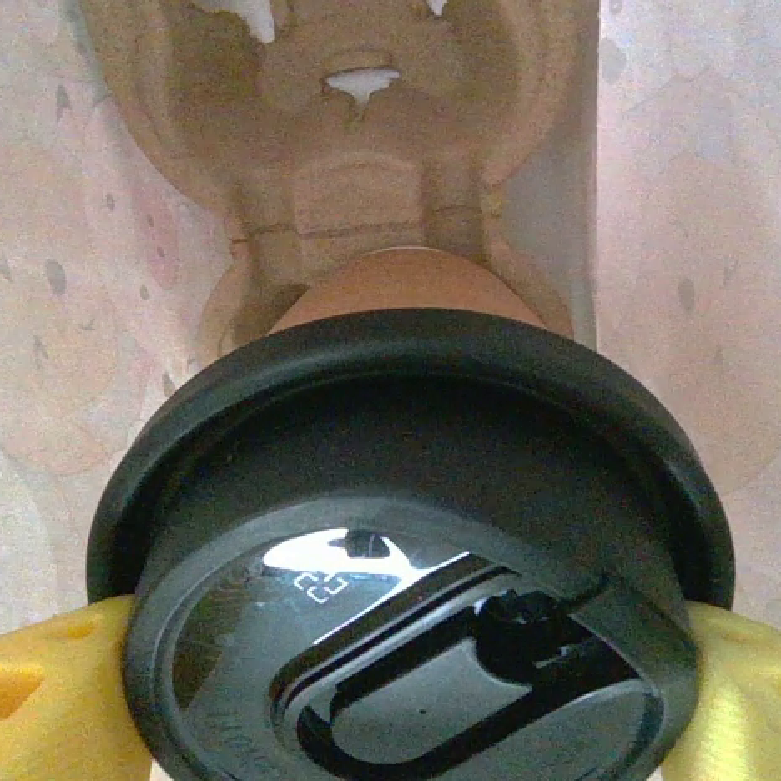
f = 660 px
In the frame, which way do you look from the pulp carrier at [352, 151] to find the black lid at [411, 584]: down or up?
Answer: Down.
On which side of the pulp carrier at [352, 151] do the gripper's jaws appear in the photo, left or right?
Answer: Right.
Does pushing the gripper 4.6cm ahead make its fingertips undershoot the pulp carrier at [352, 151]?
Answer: Yes.
